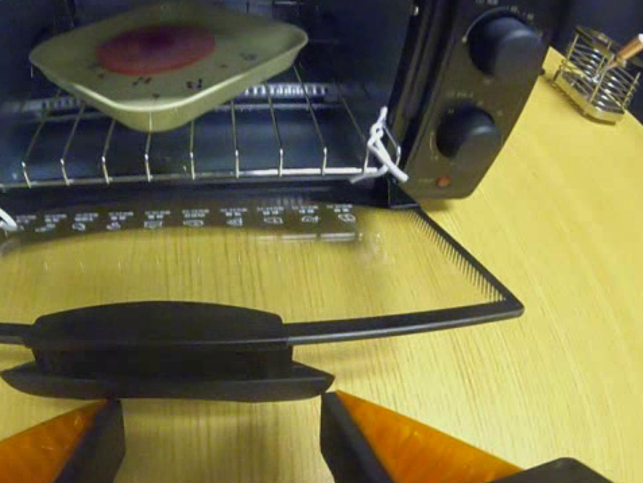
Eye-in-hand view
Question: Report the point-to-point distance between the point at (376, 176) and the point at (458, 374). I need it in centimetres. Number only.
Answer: 14.6

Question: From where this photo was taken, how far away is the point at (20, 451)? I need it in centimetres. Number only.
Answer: 8.9

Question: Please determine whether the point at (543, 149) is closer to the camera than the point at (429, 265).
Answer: no

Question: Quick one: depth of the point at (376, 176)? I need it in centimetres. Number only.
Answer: 27.6

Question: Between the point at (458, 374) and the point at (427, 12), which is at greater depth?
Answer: point at (458, 374)

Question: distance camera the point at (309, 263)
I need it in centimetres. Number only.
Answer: 27.2

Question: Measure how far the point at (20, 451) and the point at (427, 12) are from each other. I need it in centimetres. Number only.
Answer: 24.7

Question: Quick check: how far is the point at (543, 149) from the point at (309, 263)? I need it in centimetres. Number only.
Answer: 29.0

